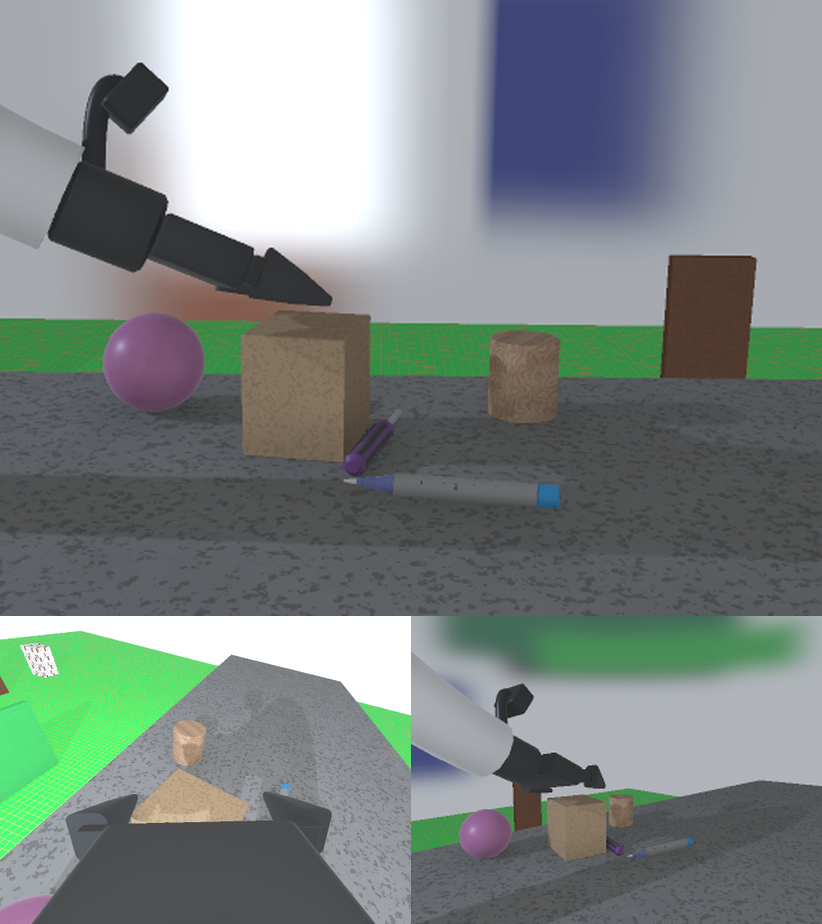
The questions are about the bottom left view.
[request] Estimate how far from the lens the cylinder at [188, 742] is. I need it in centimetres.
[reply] 28.0 centimetres or so.
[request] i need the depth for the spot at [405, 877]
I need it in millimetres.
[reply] Close to 229 millimetres.
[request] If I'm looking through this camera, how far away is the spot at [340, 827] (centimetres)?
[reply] Estimated at 27.0 centimetres.
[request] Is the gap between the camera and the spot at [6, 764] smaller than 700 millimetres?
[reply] no
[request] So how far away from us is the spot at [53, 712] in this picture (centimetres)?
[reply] 197.1 centimetres or so.
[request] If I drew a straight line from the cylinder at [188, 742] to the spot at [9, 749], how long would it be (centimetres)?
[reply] It's about 142.4 centimetres.
